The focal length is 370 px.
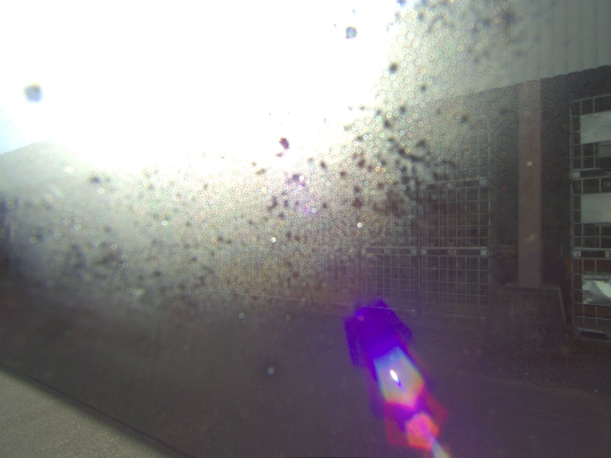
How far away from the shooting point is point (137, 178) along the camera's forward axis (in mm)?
22831

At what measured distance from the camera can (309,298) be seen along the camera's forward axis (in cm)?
840

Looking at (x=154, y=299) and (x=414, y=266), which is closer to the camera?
(x=414, y=266)

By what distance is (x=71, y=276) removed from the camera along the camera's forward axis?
50.4 feet

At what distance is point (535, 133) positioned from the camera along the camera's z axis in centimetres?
570

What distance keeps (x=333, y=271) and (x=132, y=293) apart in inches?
230

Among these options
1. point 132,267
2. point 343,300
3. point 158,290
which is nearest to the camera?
point 343,300

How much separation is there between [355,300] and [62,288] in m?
9.63

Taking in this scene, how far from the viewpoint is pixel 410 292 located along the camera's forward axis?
8.19 m

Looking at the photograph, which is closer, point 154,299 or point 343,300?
point 343,300

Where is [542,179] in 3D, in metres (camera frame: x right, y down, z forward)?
(3.73, -0.75, 5.71)

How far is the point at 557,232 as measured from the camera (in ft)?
56.5

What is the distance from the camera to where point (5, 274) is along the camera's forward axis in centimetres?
1707

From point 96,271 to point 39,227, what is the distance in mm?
12306

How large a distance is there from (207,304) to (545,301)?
22.6ft

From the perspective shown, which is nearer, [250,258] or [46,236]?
[250,258]

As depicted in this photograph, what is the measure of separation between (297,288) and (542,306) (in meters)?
6.30

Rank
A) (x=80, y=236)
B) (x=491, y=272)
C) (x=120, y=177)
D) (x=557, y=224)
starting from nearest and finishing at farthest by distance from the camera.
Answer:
(x=491, y=272), (x=557, y=224), (x=120, y=177), (x=80, y=236)

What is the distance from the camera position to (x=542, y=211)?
5.68 m

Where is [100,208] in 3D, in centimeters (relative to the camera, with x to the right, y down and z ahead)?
(-1930, -187, 3668)

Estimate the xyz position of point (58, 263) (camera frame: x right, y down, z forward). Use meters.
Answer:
(-11.21, 1.54, 17.72)

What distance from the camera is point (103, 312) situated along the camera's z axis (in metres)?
8.08

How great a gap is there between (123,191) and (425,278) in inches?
1011
